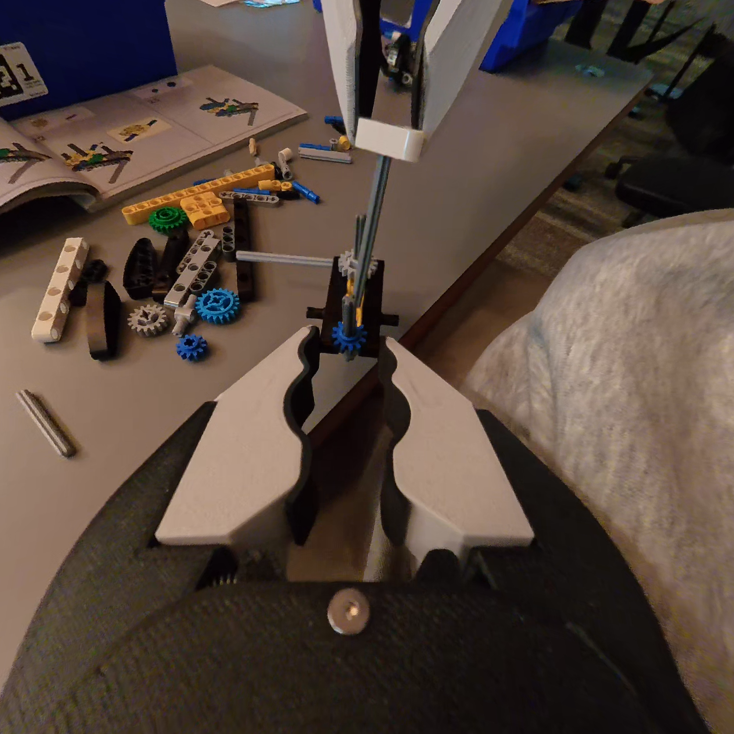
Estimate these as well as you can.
Input: The white beam seen at (59, 288) is less than 4 inches from camera, true? Return a boolean.
Output: False
Input: Of the green gear seen at (167, 219) and the blue gear seen at (342, 340), is the latter farther from the camera? Return a boolean.
Output: False
Input: What's farther from the viewpoint: the long grey axle seen at (371, 231) or the grey sleeve seen at (617, 382)?
Output: The long grey axle.
